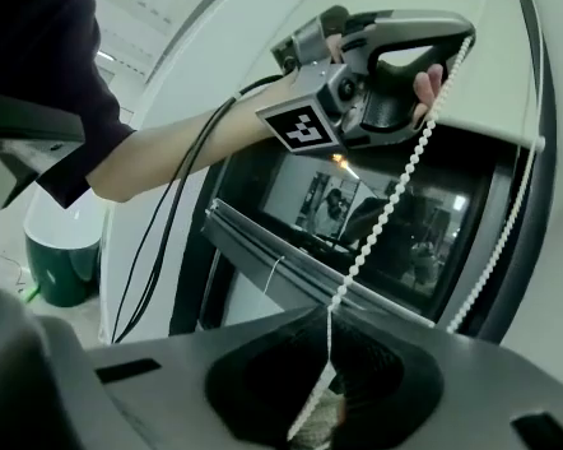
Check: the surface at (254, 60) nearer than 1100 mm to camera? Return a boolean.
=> True
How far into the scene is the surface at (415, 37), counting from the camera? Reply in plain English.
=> Close to 85 mm.
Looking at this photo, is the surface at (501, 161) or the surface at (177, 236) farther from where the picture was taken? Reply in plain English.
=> The surface at (177, 236) is more distant.
